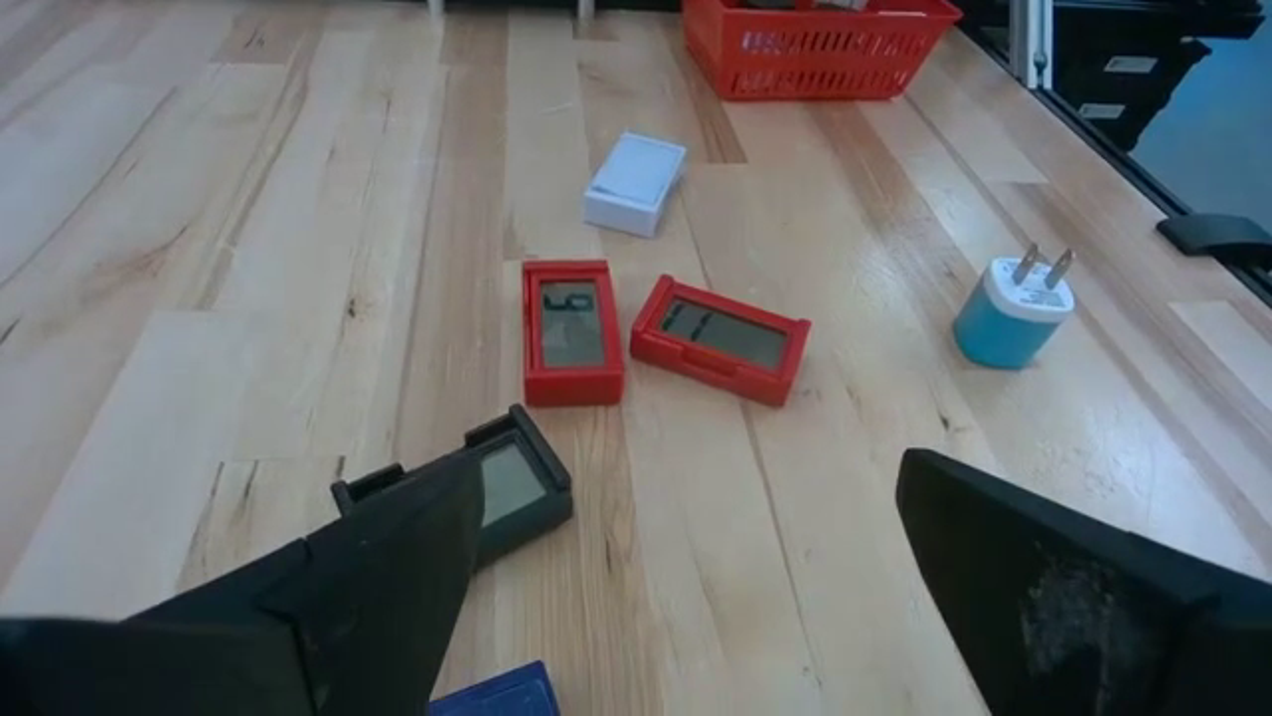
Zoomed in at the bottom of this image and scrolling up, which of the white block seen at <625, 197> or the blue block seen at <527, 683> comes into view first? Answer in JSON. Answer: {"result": "the blue block"}
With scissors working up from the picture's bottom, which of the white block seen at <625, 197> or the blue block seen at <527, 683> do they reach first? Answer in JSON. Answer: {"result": "the blue block"}
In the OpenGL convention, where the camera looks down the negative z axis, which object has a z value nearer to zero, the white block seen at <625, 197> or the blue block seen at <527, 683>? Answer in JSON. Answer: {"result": "the blue block"}
